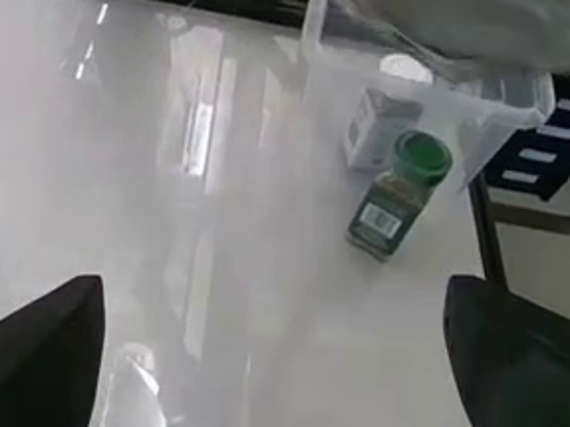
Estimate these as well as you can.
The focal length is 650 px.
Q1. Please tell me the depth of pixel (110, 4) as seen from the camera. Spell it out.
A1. sixty-eight centimetres

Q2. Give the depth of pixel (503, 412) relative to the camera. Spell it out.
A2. nine centimetres

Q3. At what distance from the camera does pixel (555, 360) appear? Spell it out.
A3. eight centimetres

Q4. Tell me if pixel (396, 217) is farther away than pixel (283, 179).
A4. no

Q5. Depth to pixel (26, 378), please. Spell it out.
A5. seven centimetres

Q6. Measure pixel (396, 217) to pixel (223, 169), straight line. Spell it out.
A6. sixteen centimetres

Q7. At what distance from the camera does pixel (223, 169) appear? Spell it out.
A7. fifty-seven centimetres

